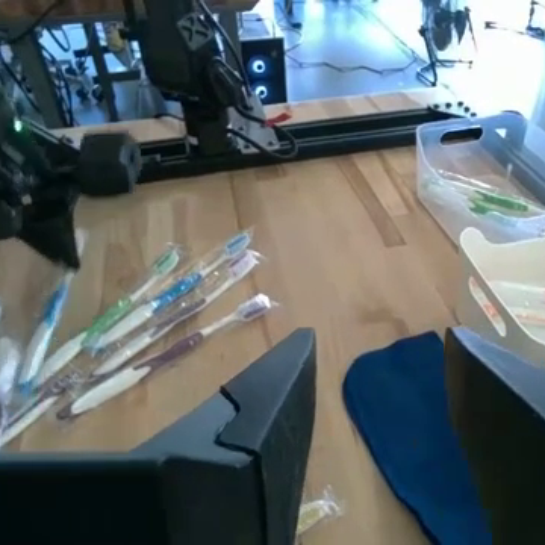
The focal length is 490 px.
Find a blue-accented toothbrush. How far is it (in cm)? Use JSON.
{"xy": [186, 282], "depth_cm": 46.7}
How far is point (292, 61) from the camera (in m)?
3.277
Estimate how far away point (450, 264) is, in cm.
49.9
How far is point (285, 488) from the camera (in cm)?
7.3
